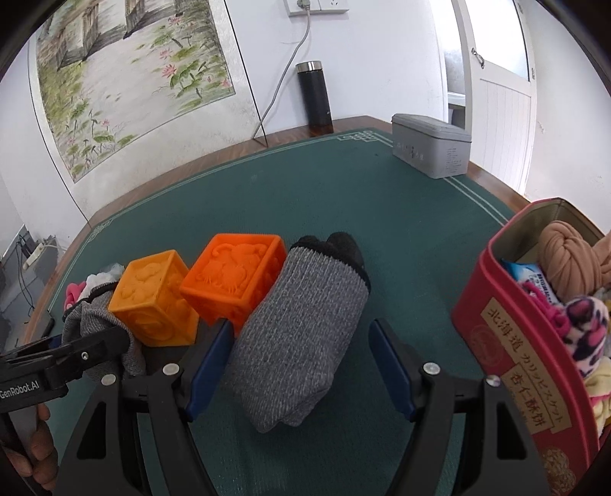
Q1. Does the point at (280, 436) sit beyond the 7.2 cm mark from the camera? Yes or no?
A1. yes

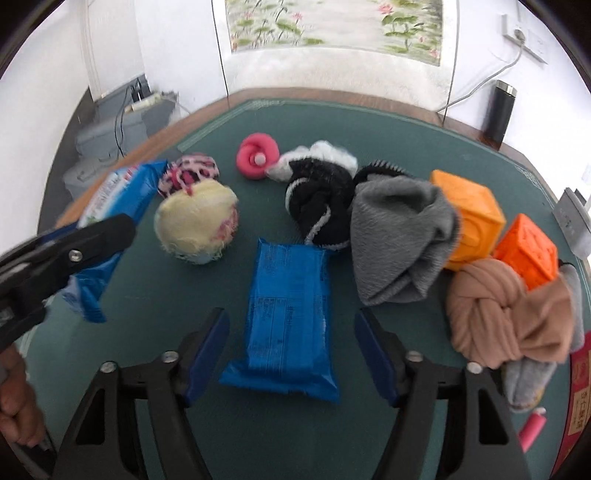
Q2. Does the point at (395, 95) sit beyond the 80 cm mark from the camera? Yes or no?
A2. no

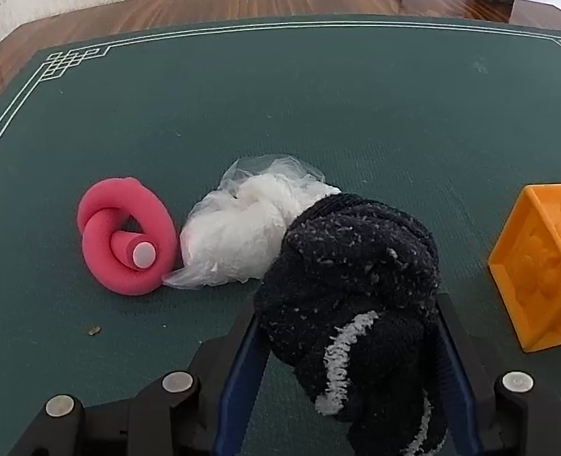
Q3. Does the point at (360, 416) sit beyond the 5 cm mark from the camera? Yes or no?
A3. yes

